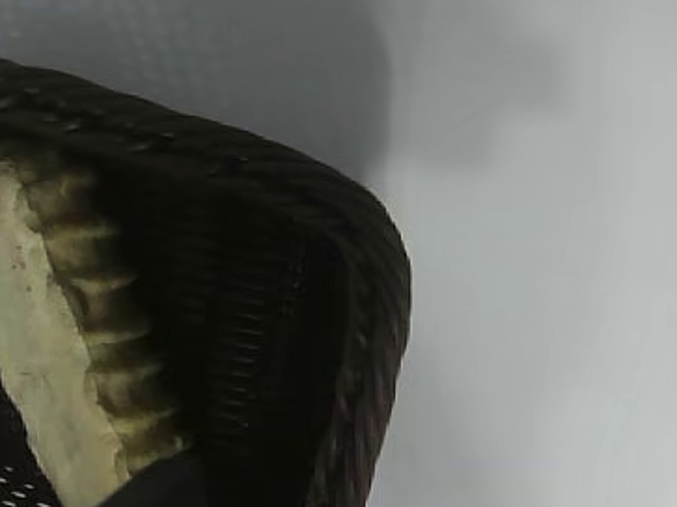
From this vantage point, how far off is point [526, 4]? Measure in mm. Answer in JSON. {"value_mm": 330}
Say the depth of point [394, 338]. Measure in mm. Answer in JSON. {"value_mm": 242}
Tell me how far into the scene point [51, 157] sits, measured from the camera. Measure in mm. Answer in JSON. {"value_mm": 357}
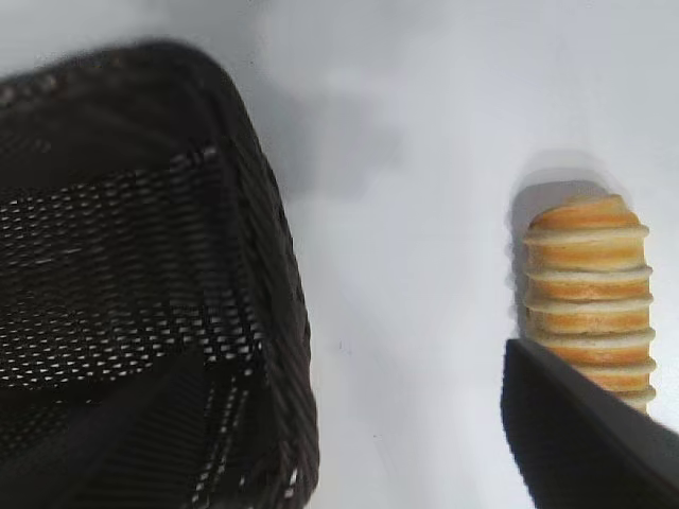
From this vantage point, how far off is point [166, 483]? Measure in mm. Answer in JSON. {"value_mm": 100}
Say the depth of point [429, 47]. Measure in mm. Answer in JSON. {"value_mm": 330}
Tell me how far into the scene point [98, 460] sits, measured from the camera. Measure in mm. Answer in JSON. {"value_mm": 75}
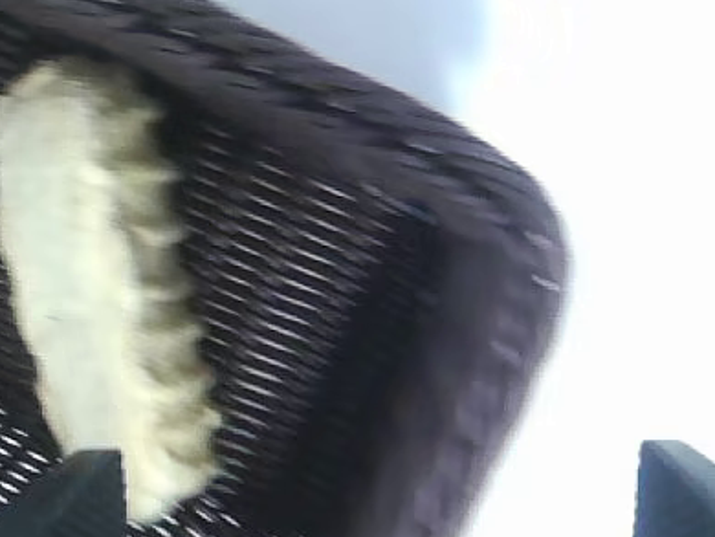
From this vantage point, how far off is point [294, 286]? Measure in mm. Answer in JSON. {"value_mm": 312}
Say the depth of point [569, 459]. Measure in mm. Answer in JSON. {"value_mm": 306}
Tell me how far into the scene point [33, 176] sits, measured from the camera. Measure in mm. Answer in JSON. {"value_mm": 293}
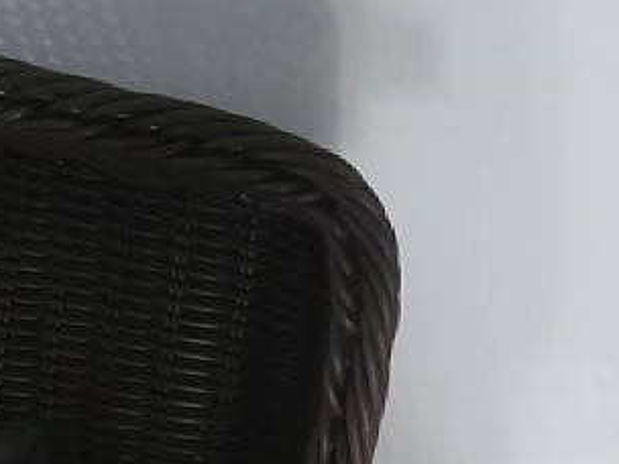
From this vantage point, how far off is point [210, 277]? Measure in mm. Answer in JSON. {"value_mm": 351}
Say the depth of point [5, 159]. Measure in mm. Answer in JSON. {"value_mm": 363}
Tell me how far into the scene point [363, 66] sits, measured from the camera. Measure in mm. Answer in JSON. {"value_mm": 339}
